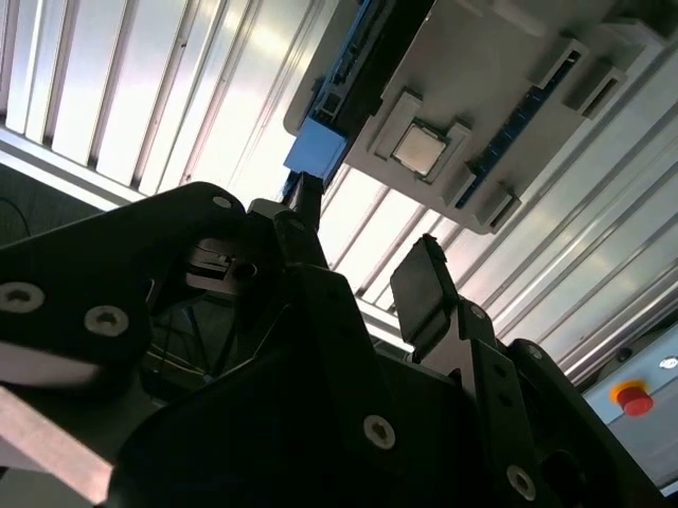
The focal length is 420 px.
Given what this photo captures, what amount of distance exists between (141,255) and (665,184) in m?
0.427

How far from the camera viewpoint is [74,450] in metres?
0.060

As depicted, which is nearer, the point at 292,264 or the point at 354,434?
the point at 354,434

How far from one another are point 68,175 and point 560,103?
424 millimetres

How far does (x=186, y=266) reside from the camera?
0.102 metres

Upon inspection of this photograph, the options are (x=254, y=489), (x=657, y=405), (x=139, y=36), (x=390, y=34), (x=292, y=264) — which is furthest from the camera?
(x=657, y=405)

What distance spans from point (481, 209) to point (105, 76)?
0.330m

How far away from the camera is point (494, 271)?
413mm

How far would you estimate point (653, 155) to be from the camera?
34.4 centimetres

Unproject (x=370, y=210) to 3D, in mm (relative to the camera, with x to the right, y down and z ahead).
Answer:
(30, -37, 385)

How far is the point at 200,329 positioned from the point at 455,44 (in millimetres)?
1396

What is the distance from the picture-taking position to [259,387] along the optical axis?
74 millimetres

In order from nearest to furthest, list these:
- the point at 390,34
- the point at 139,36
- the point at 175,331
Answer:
the point at 390,34
the point at 139,36
the point at 175,331

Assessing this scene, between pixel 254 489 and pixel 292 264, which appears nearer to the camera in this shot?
pixel 254 489

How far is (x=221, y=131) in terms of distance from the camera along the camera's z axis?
35.4 cm

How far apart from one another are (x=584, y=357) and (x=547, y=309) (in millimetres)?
87

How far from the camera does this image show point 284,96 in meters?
0.336

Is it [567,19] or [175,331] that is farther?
[175,331]

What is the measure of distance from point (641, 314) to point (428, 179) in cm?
28.3

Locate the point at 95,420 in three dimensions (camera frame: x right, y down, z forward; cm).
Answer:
(-3.6, 2.6, 6.3)

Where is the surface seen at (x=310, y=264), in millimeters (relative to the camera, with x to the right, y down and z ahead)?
(-6, 3, 102)

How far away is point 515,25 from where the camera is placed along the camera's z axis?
0.295m

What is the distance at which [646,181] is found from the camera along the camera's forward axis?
35.6 centimetres
